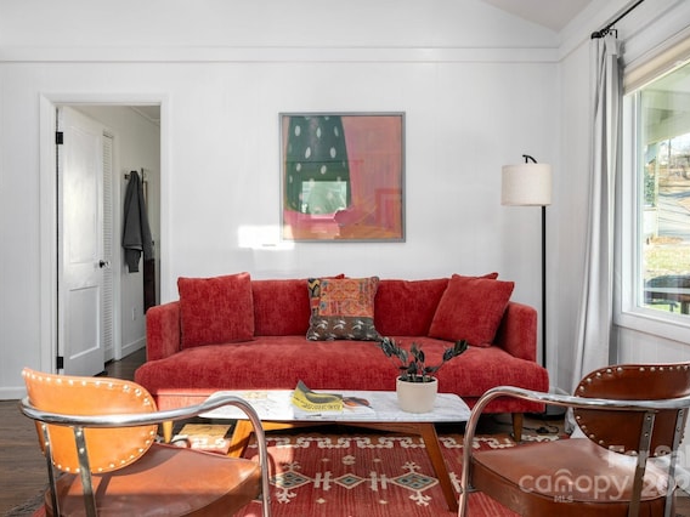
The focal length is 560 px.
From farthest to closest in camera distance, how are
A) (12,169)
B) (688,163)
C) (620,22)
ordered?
(12,169), (620,22), (688,163)

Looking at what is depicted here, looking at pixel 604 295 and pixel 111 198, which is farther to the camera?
pixel 111 198

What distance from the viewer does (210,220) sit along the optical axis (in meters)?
4.32

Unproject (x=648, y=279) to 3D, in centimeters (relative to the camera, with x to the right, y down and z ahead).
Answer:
(176, 12, 328)

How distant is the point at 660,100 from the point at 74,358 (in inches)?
176

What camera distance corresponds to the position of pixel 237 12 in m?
4.29

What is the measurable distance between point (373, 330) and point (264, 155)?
5.28ft

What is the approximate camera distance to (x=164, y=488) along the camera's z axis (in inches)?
59.6

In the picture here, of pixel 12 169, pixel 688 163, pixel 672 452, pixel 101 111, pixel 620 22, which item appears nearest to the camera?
pixel 672 452

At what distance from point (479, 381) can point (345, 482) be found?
971mm

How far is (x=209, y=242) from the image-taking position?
4.32 metres

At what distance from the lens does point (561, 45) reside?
425cm

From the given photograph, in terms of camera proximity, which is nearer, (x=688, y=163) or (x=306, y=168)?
(x=688, y=163)

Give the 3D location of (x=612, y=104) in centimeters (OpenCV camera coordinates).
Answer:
(160, -92, 337)

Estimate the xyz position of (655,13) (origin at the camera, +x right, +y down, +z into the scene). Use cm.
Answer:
(166, -131, 302)

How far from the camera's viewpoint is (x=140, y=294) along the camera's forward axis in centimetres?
610

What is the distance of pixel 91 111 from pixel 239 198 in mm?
1873

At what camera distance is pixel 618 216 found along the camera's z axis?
11.2ft

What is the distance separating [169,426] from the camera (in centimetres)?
306

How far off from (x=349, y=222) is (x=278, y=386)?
1566mm

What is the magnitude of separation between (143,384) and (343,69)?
268cm

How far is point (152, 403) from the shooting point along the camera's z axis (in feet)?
4.46

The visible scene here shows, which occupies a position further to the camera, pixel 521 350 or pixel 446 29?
pixel 446 29
